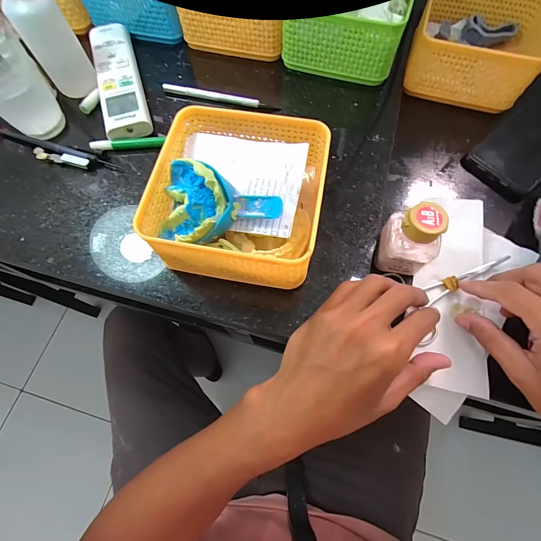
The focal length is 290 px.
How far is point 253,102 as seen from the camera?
1.082 feet

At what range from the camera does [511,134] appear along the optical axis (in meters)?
0.33

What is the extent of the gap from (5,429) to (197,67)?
1260 mm

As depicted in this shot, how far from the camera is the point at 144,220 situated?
8.72 inches

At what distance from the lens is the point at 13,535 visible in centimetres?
112.2

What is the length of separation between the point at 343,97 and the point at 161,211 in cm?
24.9

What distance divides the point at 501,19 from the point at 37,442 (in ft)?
5.60

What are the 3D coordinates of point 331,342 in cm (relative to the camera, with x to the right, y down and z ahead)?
(4.2, 5.0, 20.2)

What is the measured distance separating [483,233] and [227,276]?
25.7 cm

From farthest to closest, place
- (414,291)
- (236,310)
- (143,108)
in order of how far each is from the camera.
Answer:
(143,108)
(236,310)
(414,291)

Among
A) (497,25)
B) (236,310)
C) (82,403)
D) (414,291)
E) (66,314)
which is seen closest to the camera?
(414,291)

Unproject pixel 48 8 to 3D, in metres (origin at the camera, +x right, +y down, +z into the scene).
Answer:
(-0.215, -0.254, 0.285)

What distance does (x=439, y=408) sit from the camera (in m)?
0.24

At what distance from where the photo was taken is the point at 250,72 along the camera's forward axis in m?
0.36

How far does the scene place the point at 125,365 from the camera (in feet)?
1.62

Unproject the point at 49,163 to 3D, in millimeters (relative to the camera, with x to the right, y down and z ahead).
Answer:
(-235, -113, 312)

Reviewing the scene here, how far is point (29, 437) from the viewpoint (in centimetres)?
108.9

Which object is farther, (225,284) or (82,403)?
(82,403)

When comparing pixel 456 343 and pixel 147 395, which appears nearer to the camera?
pixel 456 343

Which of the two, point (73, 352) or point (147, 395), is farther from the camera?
point (73, 352)

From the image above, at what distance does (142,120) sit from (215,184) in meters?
0.16

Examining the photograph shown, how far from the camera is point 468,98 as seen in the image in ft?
1.13

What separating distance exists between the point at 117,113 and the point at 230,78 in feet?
0.46
